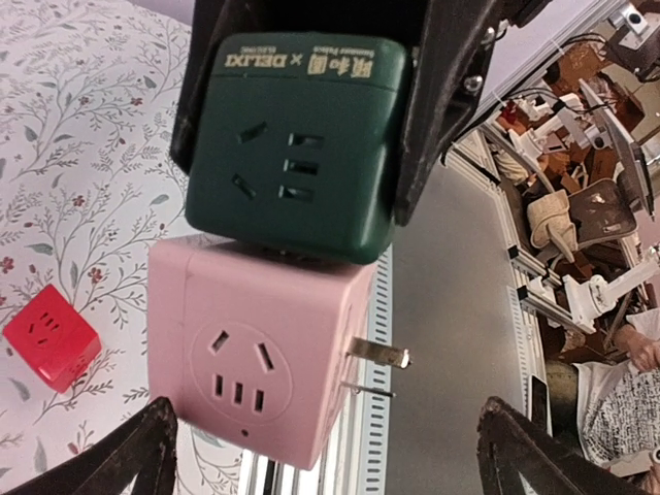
**Tell me the distance between the green cube at (294, 144) and the pink cube at (258, 362). Report lengths in cm. Format: JSON**
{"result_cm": 5.4}

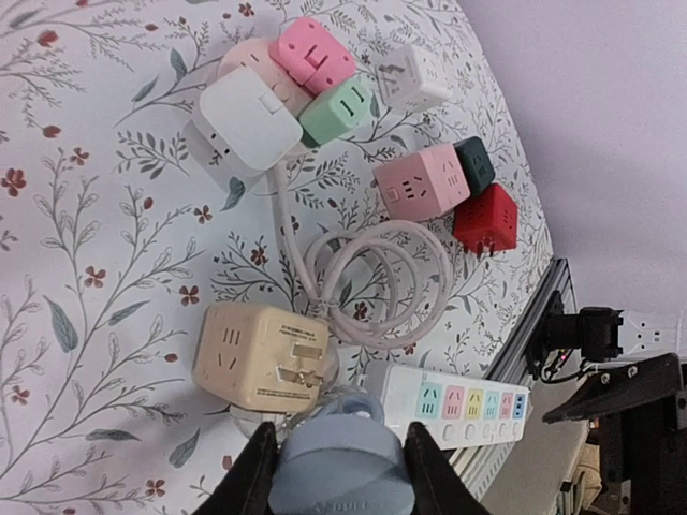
**Tell me the distance between the counter at (97, 214) and the blue plug at (338, 465). Report lengths in cm. Format: JSON**
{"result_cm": 20.0}

